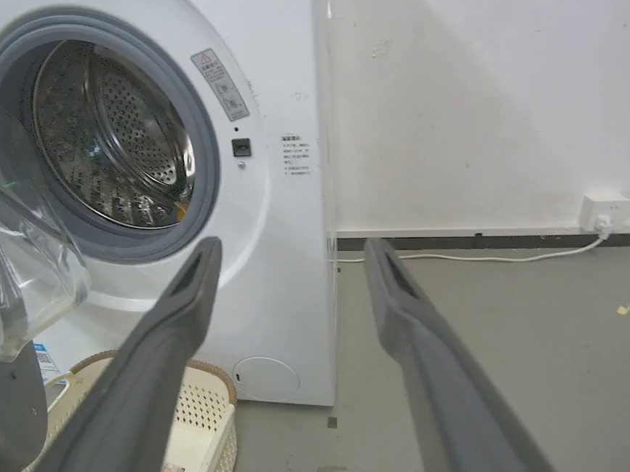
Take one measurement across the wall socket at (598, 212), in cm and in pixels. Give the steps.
Actual size ~ 11.8 cm
Edges: (581, 212), (629, 212)
Size in the image = 629 - 581 = 48 px
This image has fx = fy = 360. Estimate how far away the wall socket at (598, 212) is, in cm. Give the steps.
Depth = focal length * actual size / size in the image = 360 * 11.8 / 48 = 88.5 cm
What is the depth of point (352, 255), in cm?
107.8
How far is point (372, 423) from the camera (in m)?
0.616
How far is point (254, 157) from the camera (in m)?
0.438
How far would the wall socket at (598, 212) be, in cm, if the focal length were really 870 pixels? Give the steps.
Depth = focal length * actual size / size in the image = 870 * 11.8 / 48 = 213.9 cm
